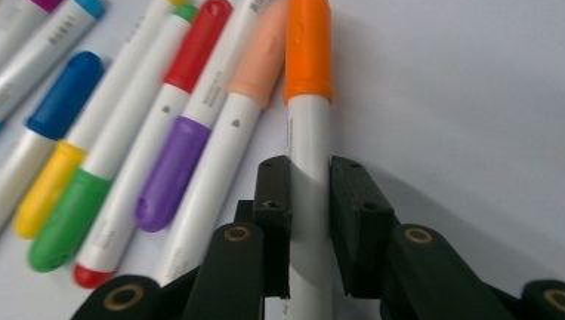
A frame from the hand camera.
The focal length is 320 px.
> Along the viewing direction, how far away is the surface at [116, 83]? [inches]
5.9 in
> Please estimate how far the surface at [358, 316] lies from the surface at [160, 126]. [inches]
4.1 in
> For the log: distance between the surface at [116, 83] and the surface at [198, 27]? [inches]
1.9 in
